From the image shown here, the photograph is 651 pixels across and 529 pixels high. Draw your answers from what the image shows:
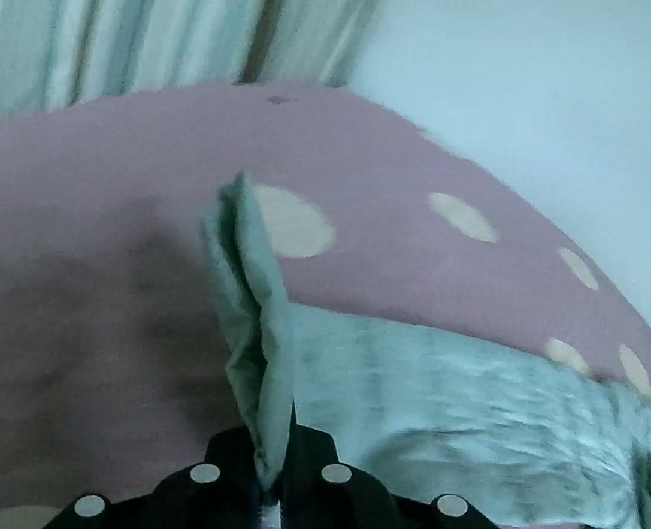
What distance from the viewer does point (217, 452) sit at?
7.7cm

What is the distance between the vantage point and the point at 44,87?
0.35m

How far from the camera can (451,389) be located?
0.23 meters

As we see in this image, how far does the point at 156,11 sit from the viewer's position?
0.40 metres

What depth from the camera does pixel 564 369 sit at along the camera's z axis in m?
0.29

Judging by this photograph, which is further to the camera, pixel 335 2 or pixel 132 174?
pixel 335 2

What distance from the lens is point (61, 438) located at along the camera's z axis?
0.12 metres

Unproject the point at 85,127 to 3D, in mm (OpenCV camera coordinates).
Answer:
(-272, -173, 348)

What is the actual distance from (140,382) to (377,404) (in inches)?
5.10

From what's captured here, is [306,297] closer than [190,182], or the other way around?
[306,297]

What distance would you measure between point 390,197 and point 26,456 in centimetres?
42.7

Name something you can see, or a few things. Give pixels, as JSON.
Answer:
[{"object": "jacket", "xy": [267, 355]}]

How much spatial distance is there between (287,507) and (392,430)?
140mm

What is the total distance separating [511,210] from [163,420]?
2.125ft

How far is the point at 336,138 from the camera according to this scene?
536 millimetres

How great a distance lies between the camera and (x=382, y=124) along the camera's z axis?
2.259 ft

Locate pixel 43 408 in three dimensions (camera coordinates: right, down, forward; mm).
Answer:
(-136, 67, 131)

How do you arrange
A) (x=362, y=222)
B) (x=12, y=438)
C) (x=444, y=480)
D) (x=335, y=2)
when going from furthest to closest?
(x=335, y=2) → (x=362, y=222) → (x=444, y=480) → (x=12, y=438)
